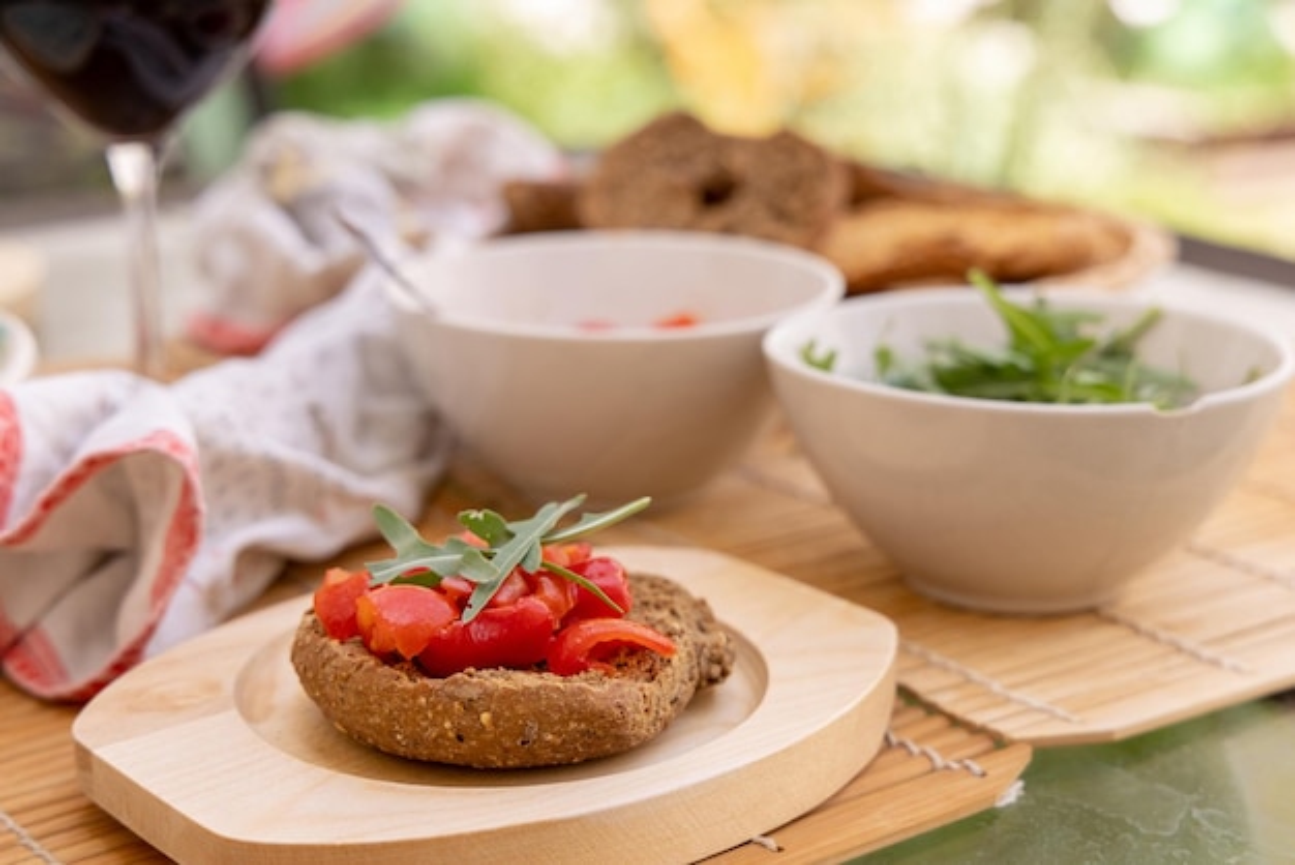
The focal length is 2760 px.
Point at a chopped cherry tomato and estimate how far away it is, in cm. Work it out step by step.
Position in the image: (491, 640)
Endpoints: (418, 661), (551, 621)
Size in pixels = sqrt((551 - 418)**2 + (661 - 621)**2) = 139 px
True size ~ 3.3 cm
Depth = focal length * true size / size in pixels = 2760 * 3.3 / 139 = 65.5 cm
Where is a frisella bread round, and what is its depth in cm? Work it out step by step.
Position in the image: (503, 646)
Endpoints: (292, 646), (731, 642)
Size in pixels = sqrt((731 - 292)**2 + (646 - 642)**2) = 439 px
True size ~ 10.6 cm
Depth = focal length * true size / size in pixels = 2760 * 10.6 / 439 = 66.6 cm
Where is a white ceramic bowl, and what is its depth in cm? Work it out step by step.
Position in the image: (1020, 458)
Endpoints: (797, 437), (1248, 458)
Size in pixels = sqrt((1248 - 797)**2 + (458 - 437)**2) = 451 px
True size ~ 12.5 cm
Depth = focal length * true size / size in pixels = 2760 * 12.5 / 451 = 76.5 cm
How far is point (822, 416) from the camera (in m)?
0.787
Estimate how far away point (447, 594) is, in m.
0.673
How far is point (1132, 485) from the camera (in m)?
0.751
